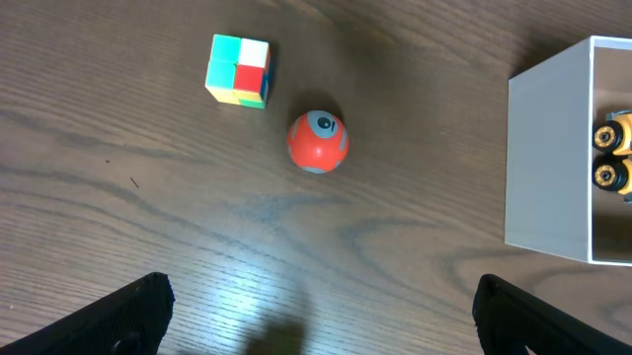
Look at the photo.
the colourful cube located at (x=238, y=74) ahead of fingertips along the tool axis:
22.7 cm
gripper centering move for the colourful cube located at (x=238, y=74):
7.1 cm left and 2.9 cm up
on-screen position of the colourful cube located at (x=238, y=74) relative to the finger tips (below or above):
above
